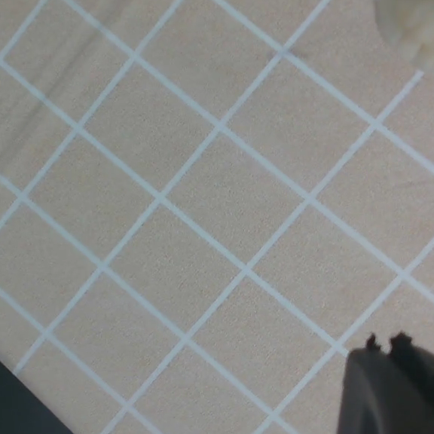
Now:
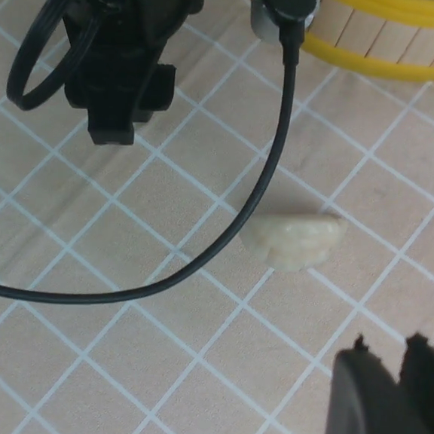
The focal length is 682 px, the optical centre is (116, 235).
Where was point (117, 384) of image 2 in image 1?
[204, 232]
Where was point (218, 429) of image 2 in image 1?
[333, 286]
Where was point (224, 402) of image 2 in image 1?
[343, 254]
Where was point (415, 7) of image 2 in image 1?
out of view
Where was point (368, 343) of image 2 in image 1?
out of view
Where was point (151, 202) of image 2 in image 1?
out of view
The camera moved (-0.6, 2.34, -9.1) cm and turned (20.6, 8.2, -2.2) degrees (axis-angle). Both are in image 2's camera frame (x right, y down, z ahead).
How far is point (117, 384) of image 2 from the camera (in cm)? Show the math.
In image 1: (204, 232)
Lens distortion: small
Without the rotation = (204, 232) rotated by (-20.6, -8.2, 2.2) degrees = (103, 489)
Shift in y = 489 - 384 = 105 px
Pixels from centre = 489 - 235 = 254 px
Depth = (focal length × move down - pixels from centre × move ahead) / shift = (682 × 2.34 - 254 × (-9.1)) / 105 = (1595.88 - (-2311.4)) / 105 = 3907.28 / 105 = 37.2 cm
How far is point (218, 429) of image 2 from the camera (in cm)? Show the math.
In image 1: (333, 286)
Lens distortion: small
Without the rotation = (333, 286) rotated by (-20.6, -8.2, 2.2) degrees = (237, 552)
Shift in y = 552 - 429 = 123 px
Pixels from centre = 552 - 235 = 317 px
Depth = (focal length × move down - pixels from centre × move ahead) / shift = (682 × 2.34 - 317 × (-9.1)) / 123 = (1595.88 - (-2884.7)) / 123 = 4480.58 / 123 = 36.4 cm
